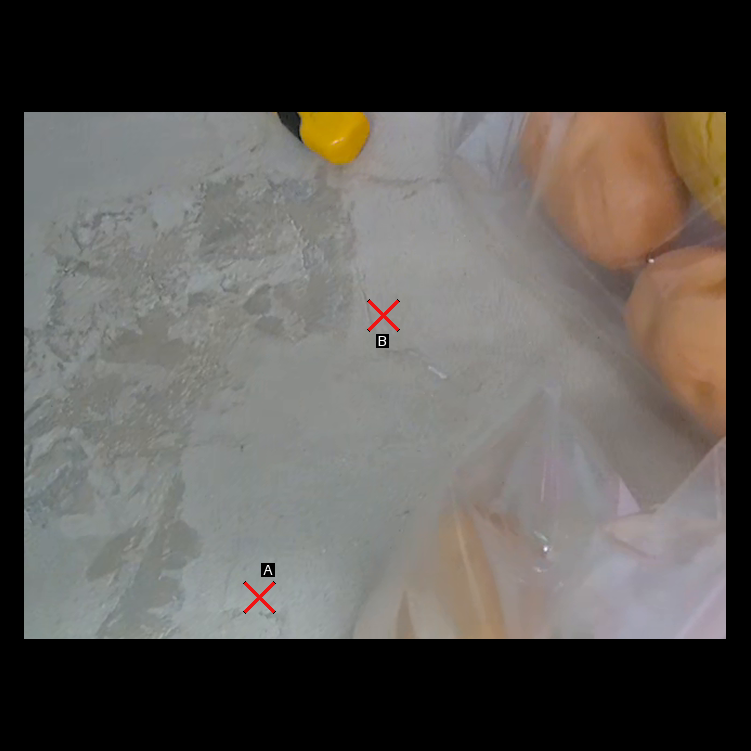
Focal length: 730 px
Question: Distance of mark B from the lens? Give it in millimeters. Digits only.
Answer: 348

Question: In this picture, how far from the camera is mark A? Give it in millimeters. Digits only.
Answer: 321

